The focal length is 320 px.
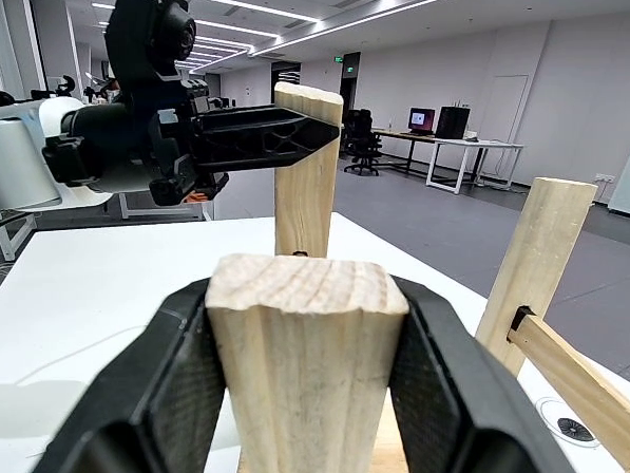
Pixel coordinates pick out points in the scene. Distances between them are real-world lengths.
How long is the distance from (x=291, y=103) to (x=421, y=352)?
0.15m

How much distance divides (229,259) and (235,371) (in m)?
0.03

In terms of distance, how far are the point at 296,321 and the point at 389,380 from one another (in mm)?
30

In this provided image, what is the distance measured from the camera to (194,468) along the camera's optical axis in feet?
0.21

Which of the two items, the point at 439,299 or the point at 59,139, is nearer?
the point at 439,299

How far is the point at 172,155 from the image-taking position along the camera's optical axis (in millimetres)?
169

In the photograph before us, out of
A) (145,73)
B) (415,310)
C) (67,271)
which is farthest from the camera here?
(67,271)

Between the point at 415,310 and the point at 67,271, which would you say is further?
the point at 67,271

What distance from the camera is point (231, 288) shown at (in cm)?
7.3

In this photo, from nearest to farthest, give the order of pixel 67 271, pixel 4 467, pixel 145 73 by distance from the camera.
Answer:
1. pixel 145 73
2. pixel 4 467
3. pixel 67 271

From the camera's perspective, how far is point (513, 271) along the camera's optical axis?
0.687 ft

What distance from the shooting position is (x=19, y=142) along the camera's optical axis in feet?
0.58

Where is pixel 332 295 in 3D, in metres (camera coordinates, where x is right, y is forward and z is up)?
(0.004, 0.072, -0.013)

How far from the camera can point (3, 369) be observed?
0.981 feet

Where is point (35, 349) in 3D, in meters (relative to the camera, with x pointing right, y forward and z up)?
(-0.297, 0.328, -0.120)

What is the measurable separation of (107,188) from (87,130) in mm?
34

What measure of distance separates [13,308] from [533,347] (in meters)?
0.55

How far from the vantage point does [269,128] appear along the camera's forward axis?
0.17m

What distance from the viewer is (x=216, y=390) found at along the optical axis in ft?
0.24

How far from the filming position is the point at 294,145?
17.2 cm

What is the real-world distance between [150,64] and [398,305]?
17.1cm

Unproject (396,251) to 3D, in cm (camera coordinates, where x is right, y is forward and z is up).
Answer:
(16.7, 65.7, -3.2)
